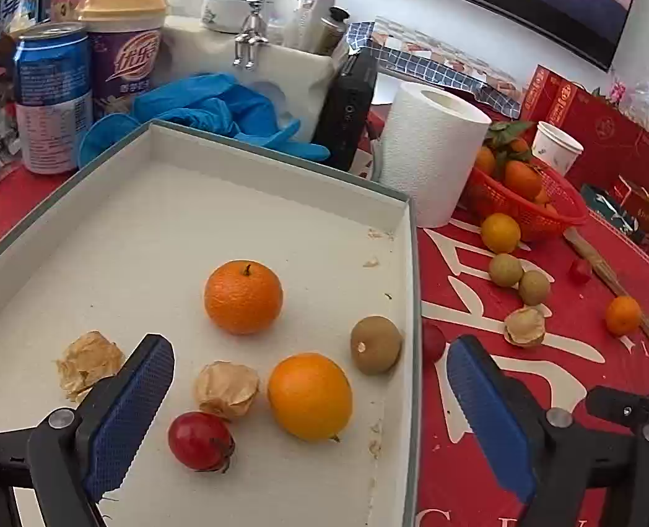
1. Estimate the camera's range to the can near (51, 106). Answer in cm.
19.5 centimetres
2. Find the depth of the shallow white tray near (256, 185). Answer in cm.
27.7 centimetres
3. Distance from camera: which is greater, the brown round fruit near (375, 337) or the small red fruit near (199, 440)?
The brown round fruit
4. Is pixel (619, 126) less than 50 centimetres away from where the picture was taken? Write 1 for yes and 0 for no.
0
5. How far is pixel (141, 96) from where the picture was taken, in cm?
26.1 centimetres
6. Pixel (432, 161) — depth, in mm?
265 millimetres
